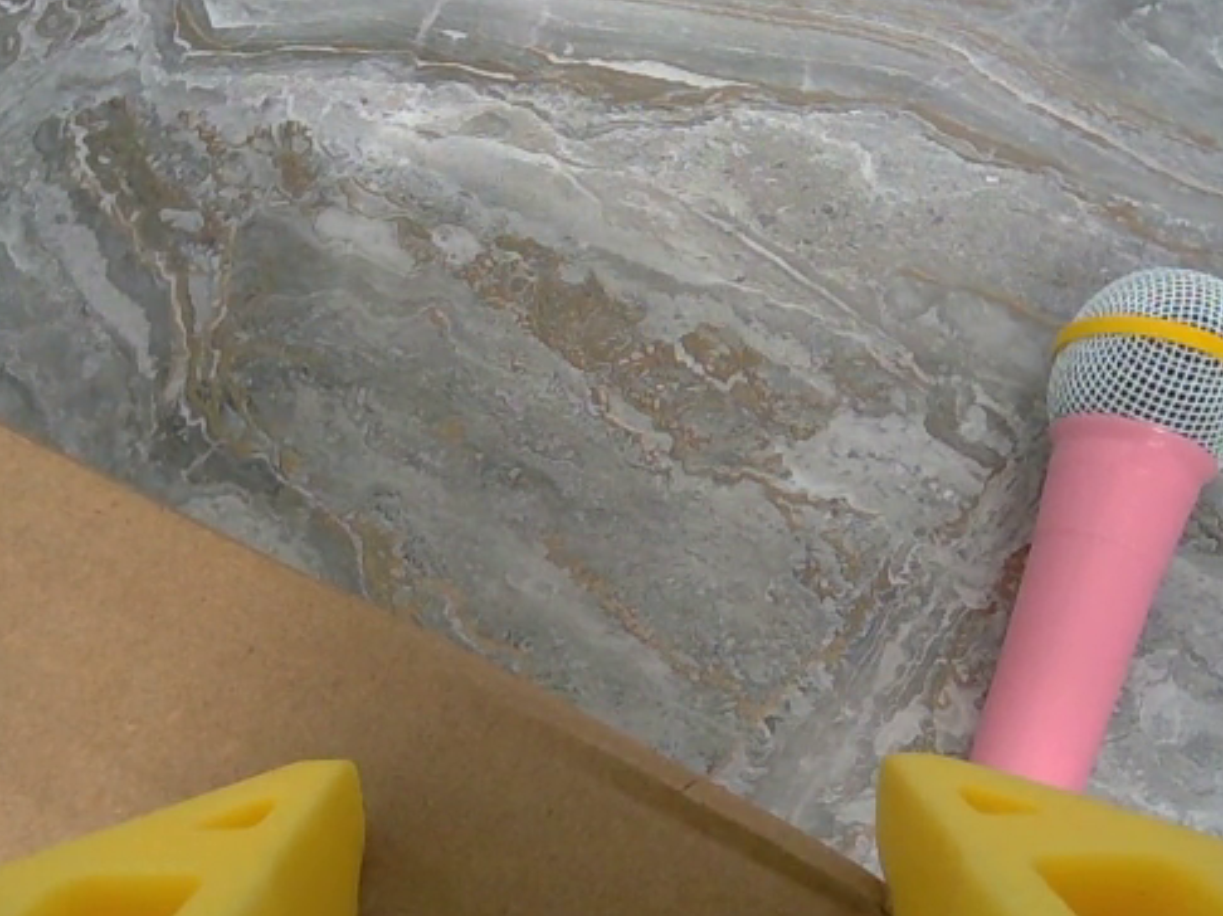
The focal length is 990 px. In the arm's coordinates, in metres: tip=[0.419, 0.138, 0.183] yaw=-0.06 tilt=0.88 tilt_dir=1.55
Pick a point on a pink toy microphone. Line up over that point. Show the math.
Pink toy microphone: at (1108, 559)
Spot straight below the gripper: (618, 806)
Offset right in the picture ≈ 0.110 m
Offset up in the picture ≈ 0.063 m
Picture right, in the arm's axes = (cos(yaw), sin(yaw)) = (cos(-0.06), sin(-0.06)) = (0.998, -0.060)
Picture up, in the arm's axes = (-sin(yaw), cos(yaw)) = (0.060, 0.998)
Move = offset right * picture right + offset up * picture up = 0.110 * (0.998, -0.060) + 0.063 * (0.060, 0.998) = (0.114, 0.056) m
Goal = tip + move = (0.419, 0.138) + (0.114, 0.056) = (0.533, 0.194) m
Length of the move = sqrt(0.114^2 + 0.056^2) = 0.127 m
Lined up before the move (within 0.02 m)? 0.127 >= 0.02, so no
